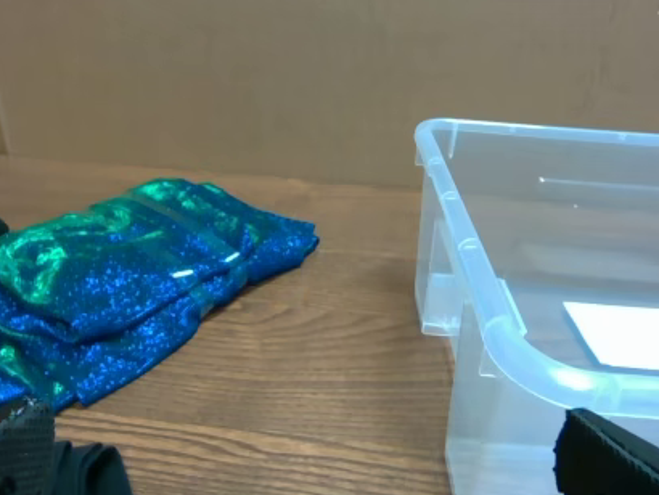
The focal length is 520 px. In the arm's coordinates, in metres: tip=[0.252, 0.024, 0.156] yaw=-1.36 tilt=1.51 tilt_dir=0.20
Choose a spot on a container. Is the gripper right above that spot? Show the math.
Container: pixel (648, 224)
Spot straight below the gripper: below the picture
Offset right in the picture ≈ 0.274 m
Offset up in the picture ≈ 0.290 m
Picture right, in the arm's axes = (cos(yaw), sin(yaw)) = (cos(-1.36), sin(-1.36)) = (0.209, -0.978)
Picture up, in the arm's axes = (-sin(yaw), cos(yaw)) = (0.978, 0.209)
Move = offset right × picture right + offset up × picture up = 0.274 × (0.209, -0.978) + 0.290 × (0.978, 0.209) = (0.341, -0.207) m
Goal = tip + move = (0.252, 0.024) + (0.341, -0.207) = (0.593, -0.183) m
Length of the move = √(0.341² + (-0.207)²) = 0.399 m
Lined up (within 0.02 m)? 0.399 ≥ 0.02, so no
